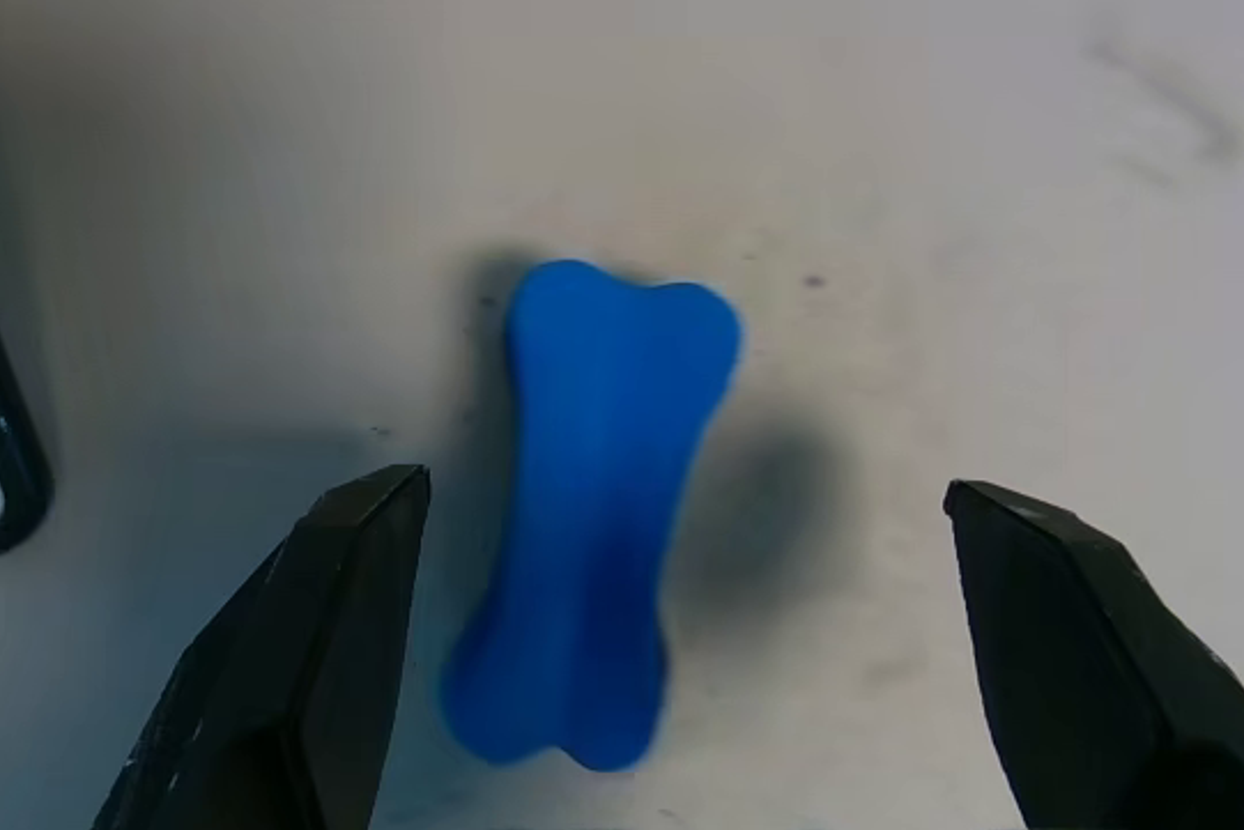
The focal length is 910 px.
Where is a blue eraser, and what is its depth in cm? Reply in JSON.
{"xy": [589, 509], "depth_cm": 13.5}
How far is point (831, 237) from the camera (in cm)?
14.7
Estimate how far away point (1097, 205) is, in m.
0.150
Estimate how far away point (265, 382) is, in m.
0.138
